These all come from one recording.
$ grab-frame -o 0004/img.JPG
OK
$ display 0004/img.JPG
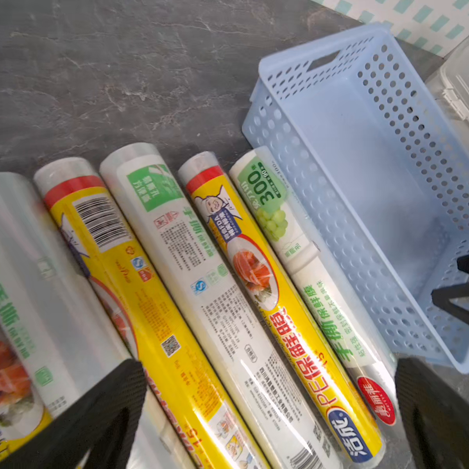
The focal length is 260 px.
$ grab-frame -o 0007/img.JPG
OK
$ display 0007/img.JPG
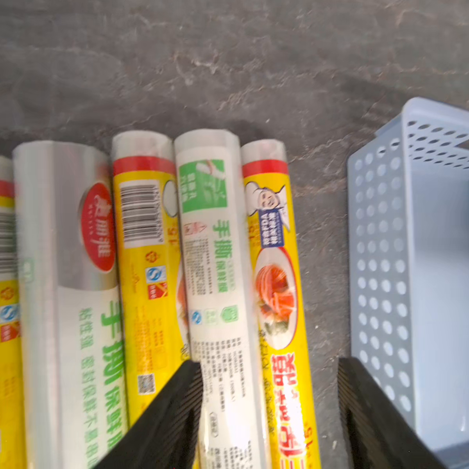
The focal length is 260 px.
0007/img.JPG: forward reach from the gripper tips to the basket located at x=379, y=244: 12.5 cm
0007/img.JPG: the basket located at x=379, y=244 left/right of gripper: right
